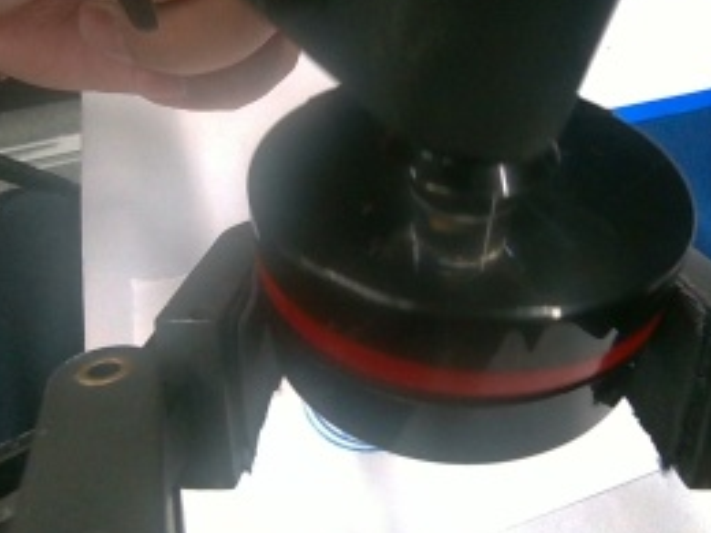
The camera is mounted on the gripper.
> Find the depth of point (211, 61). Measure in cm. Format: JSON
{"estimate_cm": 13.1}
> I'd like the distance from the camera to point (709, 31). Measure in cm. Format: JSON
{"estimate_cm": 28.3}
> Can you estimate how far point (701, 25) is from point (709, 31) (cm)? Format: JSON
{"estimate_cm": 0.5}
> Which has the lower depth value, point (47, 9) or point (646, 15)? Format: JSON
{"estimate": "point (47, 9)"}
> does point (701, 25) sit further than 21 cm away from the lens
Format: JSON
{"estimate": true}
> Tell me the distance between the camera and point (143, 263). Measure in cm. Format: JSON
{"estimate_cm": 20.7}
> Tell me how far into the scene point (315, 269) sits, measured from the camera. Measure in cm. Format: JSON
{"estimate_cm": 7.0}
